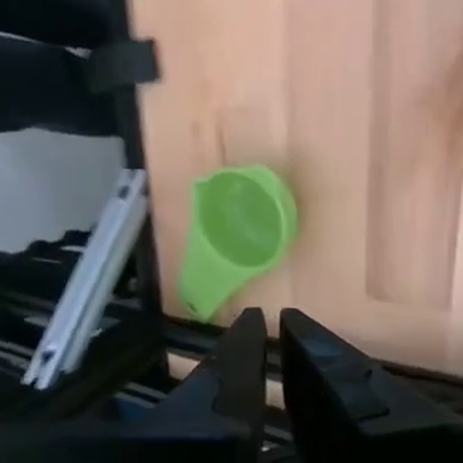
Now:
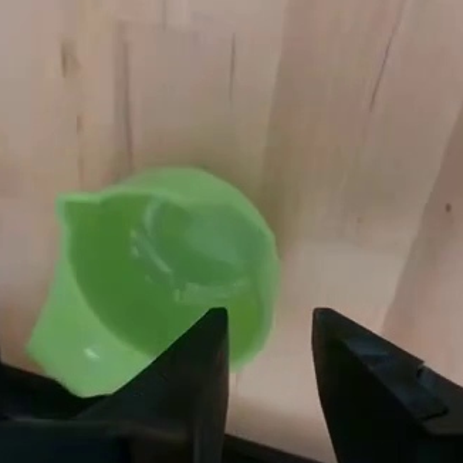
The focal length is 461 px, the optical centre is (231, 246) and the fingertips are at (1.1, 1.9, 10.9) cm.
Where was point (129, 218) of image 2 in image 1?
[227, 195]
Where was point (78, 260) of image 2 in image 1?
[202, 215]
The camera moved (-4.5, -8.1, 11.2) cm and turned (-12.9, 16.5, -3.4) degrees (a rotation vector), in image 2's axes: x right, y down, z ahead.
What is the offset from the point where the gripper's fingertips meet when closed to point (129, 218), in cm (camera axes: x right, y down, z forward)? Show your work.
In image 1: (227, 195)
Lens distortion: small
With the camera's turn undone = (227, 195) rotated by (12.9, -16.5, 3.4) degrees = (92, 75)
Disparity in y = 75 − 218 = -143 px
Pixels from centre = 75 − 246 = -171 px
Depth = (focal length × move down − pixels from centre × move ahead) / disparity = (461 × (-8.1) − (-171) × 11.2) / (-143) = (-3734.1 − (-1915.2)) / (-143) = -1818.9 / (-143) = 12.7 cm
Right of the camera = (x − centre x) × depth / focal length = (129 − 231) × 12.7 / 461 = -2.8 cm
Down from the camera = (y − centre y) × depth / focal length = (218 − 246) × 12.7 / 461 = -0.8 cm
Offset = (right, down, depth) − fingertips = (-2.8, -0.8, 12.7) − (1.1, 1.9, 10.9) = (-3.9, -2.7, 1.8) cm
Between the fingers? no
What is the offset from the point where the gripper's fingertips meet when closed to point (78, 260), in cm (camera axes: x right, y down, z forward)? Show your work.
In image 1: (202, 215)
Lens distortion: small
With the camera's turn undone = (202, 215) rotated by (12.9, -16.5, 3.4) degrees = (63, 95)
Disparity in y = 95 − 260 = -165 px
Pixels from centre = 95 − 246 = -151 px
Depth = (focal length × move down − pixels from centre × move ahead) / disparity = (461 × (-8.1) − (-151) × 11.2) / (-165) = (-3734.1 − (-1691.2)) / (-165) = -2042.9 / (-165) = 12.4 cm
Right of the camera = (x − centre x) × depth / focal length = (78 − 231) × 12.4 / 461 = -4.1 cm
Down from the camera = (y − centre y) × depth / focal length = (260 − 246) × 12.4 / 461 = 0.4 cm
Offset = (right, down, depth) − fingertips = (-4.1, 0.4, 12.4) − (1.1, 1.9, 10.9) = (-5.2, -1.5, 1.5) cm
Between the fingers? no
